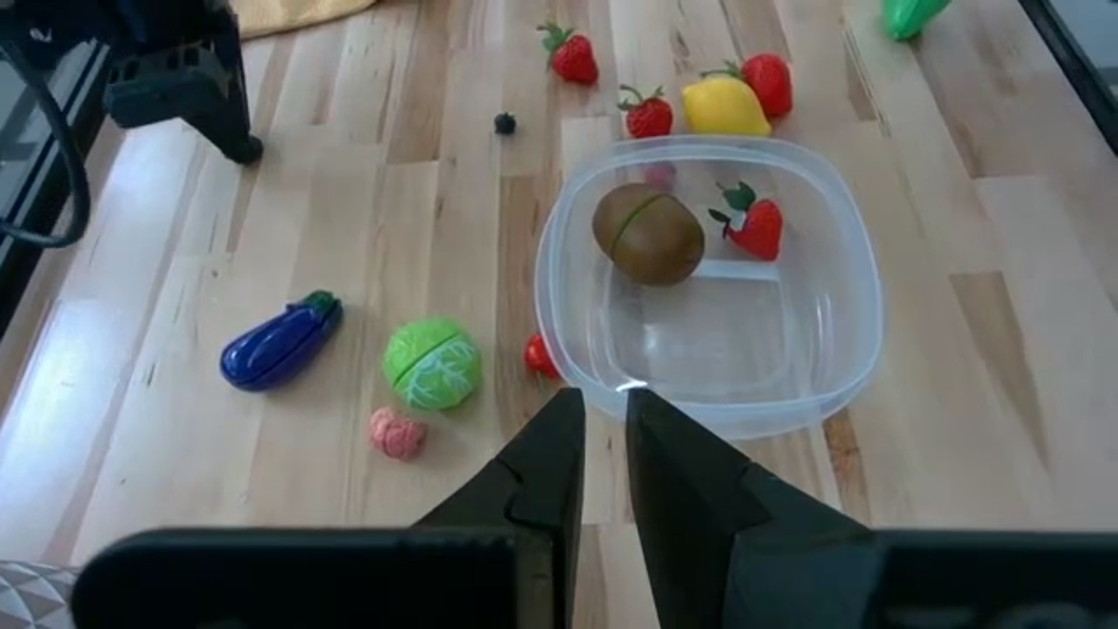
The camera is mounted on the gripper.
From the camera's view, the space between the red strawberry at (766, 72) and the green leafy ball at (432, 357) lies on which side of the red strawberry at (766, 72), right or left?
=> left
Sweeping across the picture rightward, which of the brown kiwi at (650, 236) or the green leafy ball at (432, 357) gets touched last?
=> the brown kiwi
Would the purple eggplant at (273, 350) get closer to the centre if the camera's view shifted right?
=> no
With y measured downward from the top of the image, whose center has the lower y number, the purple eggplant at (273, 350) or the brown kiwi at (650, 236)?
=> the brown kiwi
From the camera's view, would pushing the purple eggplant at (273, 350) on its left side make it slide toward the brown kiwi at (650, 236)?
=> yes
